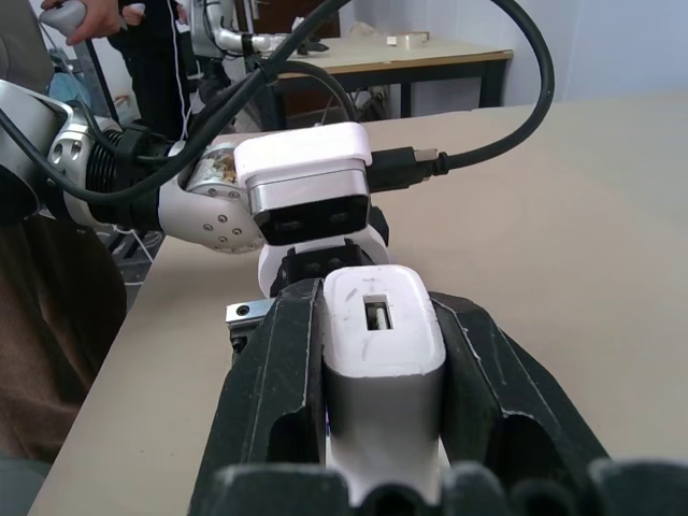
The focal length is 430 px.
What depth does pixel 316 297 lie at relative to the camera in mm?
83

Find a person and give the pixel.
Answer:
(119, 22)

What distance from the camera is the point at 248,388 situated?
0.201ft

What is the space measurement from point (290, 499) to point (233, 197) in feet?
0.70

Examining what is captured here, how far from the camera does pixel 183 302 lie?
0.28 metres

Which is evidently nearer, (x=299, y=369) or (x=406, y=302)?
(x=299, y=369)

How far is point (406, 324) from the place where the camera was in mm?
80

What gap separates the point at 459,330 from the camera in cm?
7.3

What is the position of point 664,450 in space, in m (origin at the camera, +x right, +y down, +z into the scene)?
(0.127, 0.075, 0.162)

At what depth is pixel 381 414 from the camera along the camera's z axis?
0.246 feet

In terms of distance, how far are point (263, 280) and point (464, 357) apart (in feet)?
0.52

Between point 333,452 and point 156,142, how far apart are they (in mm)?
229

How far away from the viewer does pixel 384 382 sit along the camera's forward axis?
0.07 m

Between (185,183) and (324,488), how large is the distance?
235 mm

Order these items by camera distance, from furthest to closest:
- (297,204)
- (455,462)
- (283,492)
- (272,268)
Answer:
(272,268)
(297,204)
(455,462)
(283,492)

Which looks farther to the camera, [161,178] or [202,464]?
[161,178]

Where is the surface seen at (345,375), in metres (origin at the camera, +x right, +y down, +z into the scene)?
(0.001, 0.020, 0.072)

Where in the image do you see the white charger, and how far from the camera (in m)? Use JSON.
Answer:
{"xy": [382, 344], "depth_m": 0.076}

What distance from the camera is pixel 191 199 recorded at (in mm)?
245
